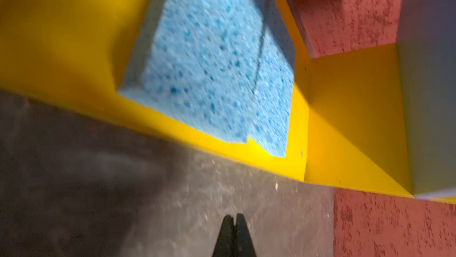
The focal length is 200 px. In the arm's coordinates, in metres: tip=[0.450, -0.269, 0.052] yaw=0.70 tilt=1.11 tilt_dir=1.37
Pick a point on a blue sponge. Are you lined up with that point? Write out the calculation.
Blue sponge: pixel (190, 75)
Where the gripper would land if lowered straight down: (181, 210)
Offset right in the picture ≈ -0.023 m (measured in the arm's xy plane; from this camera angle, the point appears right of the landing spot)
Offset up in the picture ≈ 0.065 m
Picture right, in the arm's axes = (cos(yaw), sin(yaw)) = (cos(0.70), sin(0.70)) = (0.765, 0.644)
Picture up, in the arm's axes = (-sin(yaw), cos(yaw)) = (-0.644, 0.765)
Move = offset right × picture right + offset up × picture up = -0.023 × (0.765, 0.644) + 0.065 × (-0.644, 0.765) = (-0.059, 0.035) m
Goal = tip + move = (0.450, -0.269) + (-0.059, 0.035) = (0.391, -0.234) m
Length of the move = √((-0.059)² + 0.035²) = 0.069 m
Lined up (within 0.02 m)? 0.069 ≥ 0.02, so no
